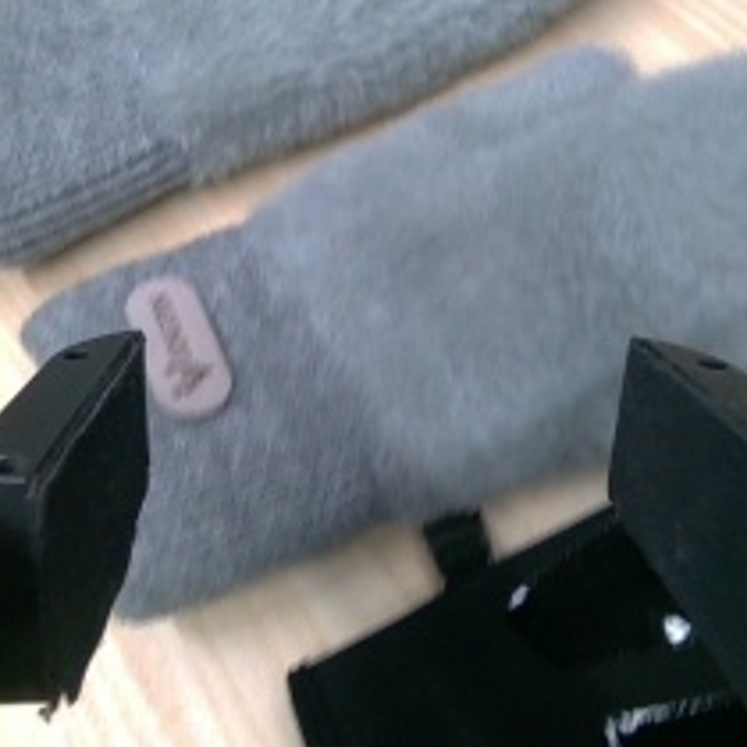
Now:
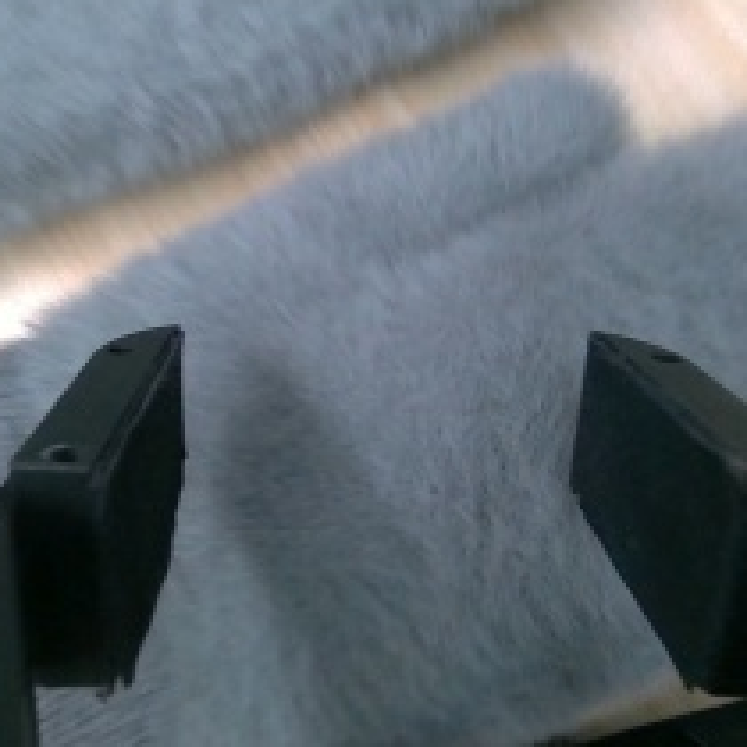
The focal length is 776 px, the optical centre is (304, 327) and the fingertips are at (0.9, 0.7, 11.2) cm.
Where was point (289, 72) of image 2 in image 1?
[410, 55]
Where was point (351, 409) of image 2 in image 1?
[461, 233]
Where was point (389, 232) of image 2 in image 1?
[488, 130]
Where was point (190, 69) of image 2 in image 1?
[347, 49]
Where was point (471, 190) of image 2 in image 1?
[539, 106]
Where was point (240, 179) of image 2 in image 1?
[369, 133]
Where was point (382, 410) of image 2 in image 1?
[484, 232]
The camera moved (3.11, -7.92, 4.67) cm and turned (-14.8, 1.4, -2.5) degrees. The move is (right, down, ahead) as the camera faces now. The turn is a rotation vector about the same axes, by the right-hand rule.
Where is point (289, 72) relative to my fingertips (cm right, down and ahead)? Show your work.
Match in image 1: (410, 55)
Lens distortion: small
With the camera's turn undone = (410, 55) rotated by (14.8, -1.4, 2.5) degrees = (422, -192)
Shift in y = -192 - 72 = -264 px
Pixels from centre = -192 - 327 = -519 px
Depth = (focal length * move down - pixels from centre * move ahead) / shift = (776 * (-7.92) - (-519) * 4.67) / (-264) = (-6145.92 - (-2423.73)) / (-264) = -3722.19 / (-264) = 14.1 cm
Right of the camera = (x - centre x) * depth / focal length = (289 - 304) * 14.1 / 776 = -0.3 cm
Down from the camera = (y - centre y) * depth / focal length = (72 - 327) * 14.1 / 776 = -4.6 cm
From the fingertips = (right, down, depth) - fingertips = (-0.3, -4.6, 14.1) - (0.9, 0.7, 11.2) = (-1.2, -5.3, 2.9) cm
Between the fingers? no
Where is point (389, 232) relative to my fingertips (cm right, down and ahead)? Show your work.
Match in image 1: (488, 130)
Lens distortion: small
With the camera's turn undone = (488, 130) rotated by (14.8, -1.4, 2.5) degrees = (500, -93)
Shift in y = -93 - 232 = -325 px
Pixels from centre = -93 - 327 = -420 px
Depth = (focal length * move down - pixels from centre * move ahead) / shift = (776 * (-7.92) - (-420) * 4.67) / (-325) = (-6145.92 - (-1961.4)) / (-325) = -4184.52 / (-325) = 12.9 cm
Right of the camera = (x - centre x) * depth / focal length = (389 - 304) * 12.9 / 776 = 1.4 cm
Down from the camera = (y - centre y) * depth / focal length = (232 - 327) * 12.9 / 776 = -1.6 cm
From the fingertips = (right, down, depth) - fingertips = (1.4, -1.6, 12.9) - (0.9, 0.7, 11.2) = (0.5, -2.3, 1.7) cm
Between the fingers? no
